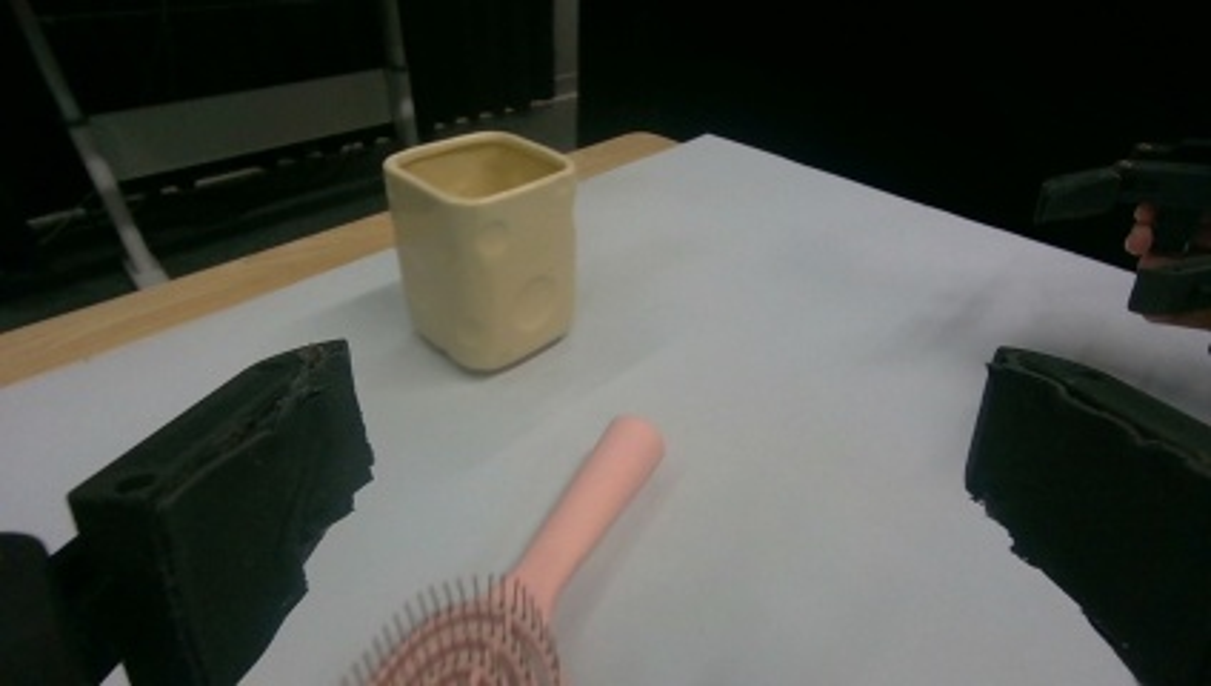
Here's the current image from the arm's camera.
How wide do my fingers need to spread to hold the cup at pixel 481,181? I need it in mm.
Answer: 99mm
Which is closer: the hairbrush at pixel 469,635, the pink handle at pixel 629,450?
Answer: The hairbrush
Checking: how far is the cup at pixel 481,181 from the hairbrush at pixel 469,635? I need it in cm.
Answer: 25.6cm
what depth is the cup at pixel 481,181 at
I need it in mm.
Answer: 373mm
